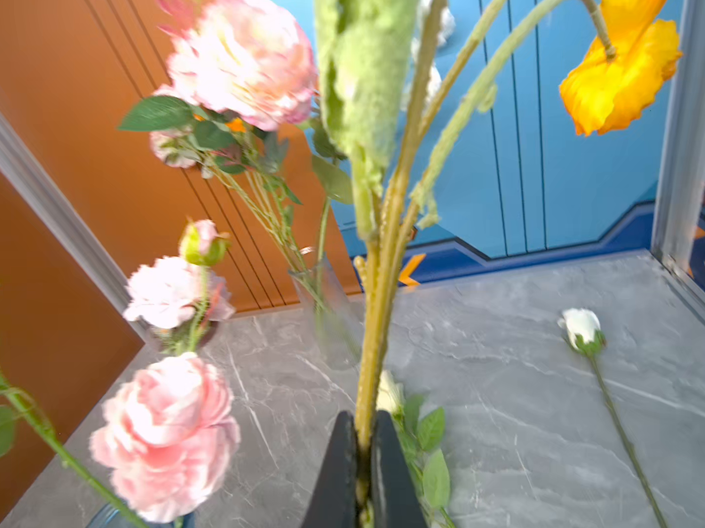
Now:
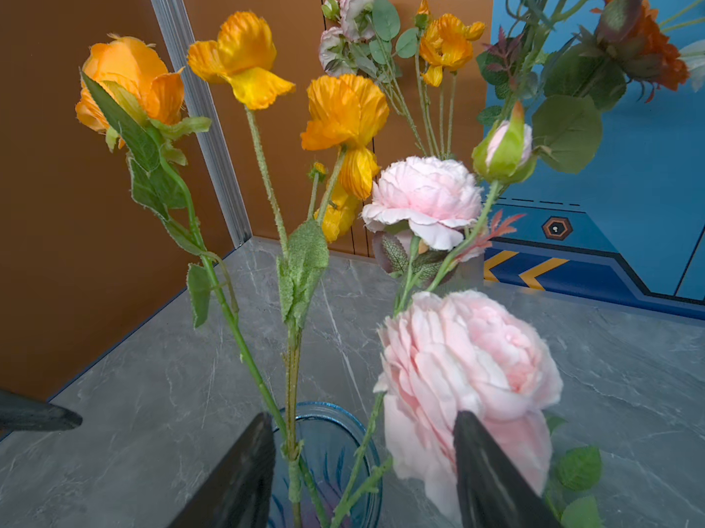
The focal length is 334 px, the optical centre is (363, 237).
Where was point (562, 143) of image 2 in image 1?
[335, 186]
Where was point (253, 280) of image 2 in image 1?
hidden
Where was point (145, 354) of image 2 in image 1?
[54, 490]
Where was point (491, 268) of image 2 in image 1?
hidden
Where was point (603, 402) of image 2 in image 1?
[460, 365]
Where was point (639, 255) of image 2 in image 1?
[471, 233]
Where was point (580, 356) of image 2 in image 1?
[443, 333]
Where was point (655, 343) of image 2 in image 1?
[496, 300]
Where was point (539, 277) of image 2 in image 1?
[412, 275]
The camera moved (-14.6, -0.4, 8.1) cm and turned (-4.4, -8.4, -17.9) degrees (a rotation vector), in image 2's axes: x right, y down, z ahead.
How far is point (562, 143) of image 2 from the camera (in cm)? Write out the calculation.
Match in image 1: (335, 186)
Lens distortion: small
With the camera's turn undone = (335, 186) rotated by (4.4, 8.4, 17.9) degrees = (405, 161)
Parallax in x = 405 − 562 = -157 px
Pixels from centre = 405 − 363 = 42 px
Depth = (focal length × move right − pixels from centre × move ahead) / parallax = (334 × (-14.6) − 42 × 8.1) / (-157) = (-4876.4 − 340.2) / (-157) = -5216.6 / (-157) = 33.2 cm
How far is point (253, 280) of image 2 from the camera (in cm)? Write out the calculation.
Match in image 1: hidden, so can't triangulate
Estimated depth ≈ 73.7 cm
